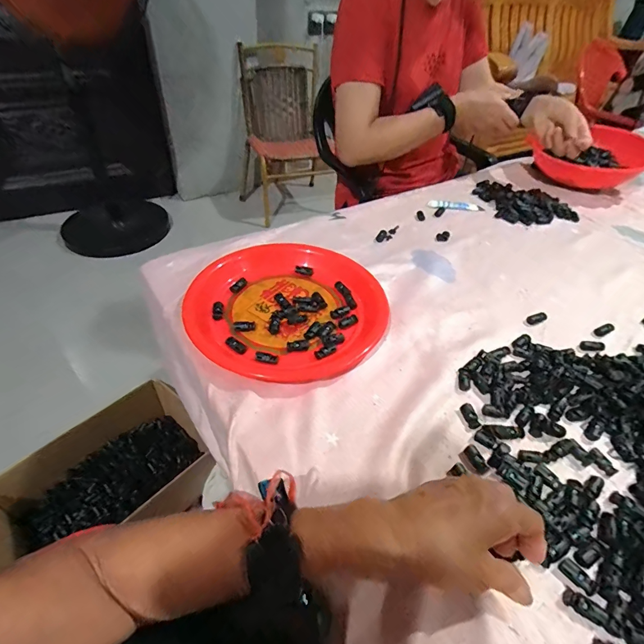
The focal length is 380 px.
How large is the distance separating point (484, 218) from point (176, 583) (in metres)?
0.73

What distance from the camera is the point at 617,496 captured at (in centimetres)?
35.8

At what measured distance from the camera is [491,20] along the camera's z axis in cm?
194.0

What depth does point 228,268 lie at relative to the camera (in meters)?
0.55

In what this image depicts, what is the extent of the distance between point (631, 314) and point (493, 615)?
1.517ft

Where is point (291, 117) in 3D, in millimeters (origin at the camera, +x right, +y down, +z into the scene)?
(-130, -842, 1614)

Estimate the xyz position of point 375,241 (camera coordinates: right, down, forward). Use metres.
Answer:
(0.090, -0.135, 0.658)

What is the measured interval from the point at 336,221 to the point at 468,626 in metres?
0.58

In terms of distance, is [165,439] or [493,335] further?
[165,439]

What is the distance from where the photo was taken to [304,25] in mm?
1723

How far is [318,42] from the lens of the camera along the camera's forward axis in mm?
1573

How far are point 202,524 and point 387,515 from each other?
5.30 inches

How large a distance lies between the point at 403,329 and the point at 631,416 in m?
0.25

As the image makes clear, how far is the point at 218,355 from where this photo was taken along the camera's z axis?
1.472ft

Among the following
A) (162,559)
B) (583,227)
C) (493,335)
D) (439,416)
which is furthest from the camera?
(583,227)

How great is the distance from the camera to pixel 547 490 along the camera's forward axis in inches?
14.17

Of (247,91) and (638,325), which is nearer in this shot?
(638,325)

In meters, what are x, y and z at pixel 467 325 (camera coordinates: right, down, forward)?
(0.193, 0.006, 0.518)

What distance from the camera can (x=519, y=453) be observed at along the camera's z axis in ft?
1.25

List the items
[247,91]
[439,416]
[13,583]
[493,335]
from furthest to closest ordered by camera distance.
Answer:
[247,91]
[493,335]
[439,416]
[13,583]

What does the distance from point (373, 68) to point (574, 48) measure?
2.12 metres

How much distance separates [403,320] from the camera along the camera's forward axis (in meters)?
0.52
